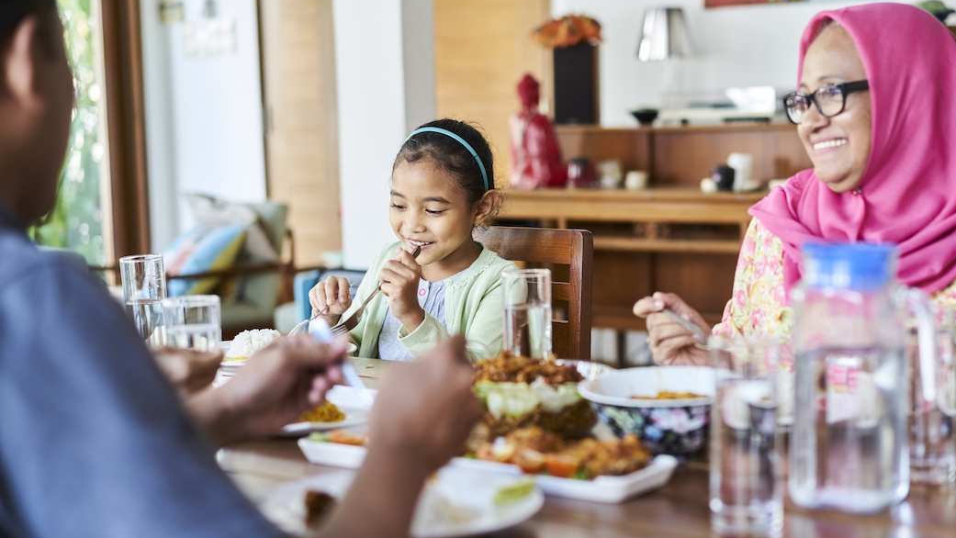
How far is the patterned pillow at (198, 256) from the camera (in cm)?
398.6
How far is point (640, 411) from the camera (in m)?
1.040
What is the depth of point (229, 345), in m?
1.578
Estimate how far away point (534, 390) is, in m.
1.104
